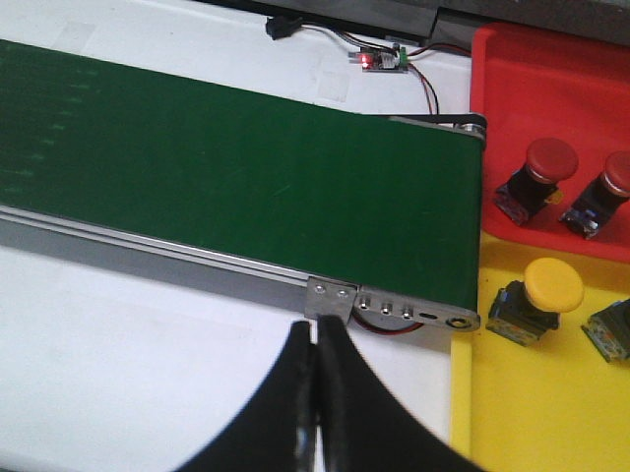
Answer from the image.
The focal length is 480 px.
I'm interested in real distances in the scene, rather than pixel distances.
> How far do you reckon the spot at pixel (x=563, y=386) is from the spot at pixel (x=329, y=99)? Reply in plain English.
32.6 cm or so.
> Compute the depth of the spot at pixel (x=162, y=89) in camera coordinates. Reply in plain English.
Around 38.7 cm.
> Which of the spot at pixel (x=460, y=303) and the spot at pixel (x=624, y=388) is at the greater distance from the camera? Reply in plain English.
That's the spot at pixel (x=624, y=388).
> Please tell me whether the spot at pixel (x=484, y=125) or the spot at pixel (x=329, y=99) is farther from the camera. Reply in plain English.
Probably the spot at pixel (x=329, y=99).
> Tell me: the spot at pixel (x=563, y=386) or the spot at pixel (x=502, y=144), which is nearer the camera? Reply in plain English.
The spot at pixel (x=563, y=386).
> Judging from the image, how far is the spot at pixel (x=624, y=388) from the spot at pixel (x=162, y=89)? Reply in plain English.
It comes to 41.5 cm.
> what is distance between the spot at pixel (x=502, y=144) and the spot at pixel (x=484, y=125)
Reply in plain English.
About 8.8 cm, straight-line.
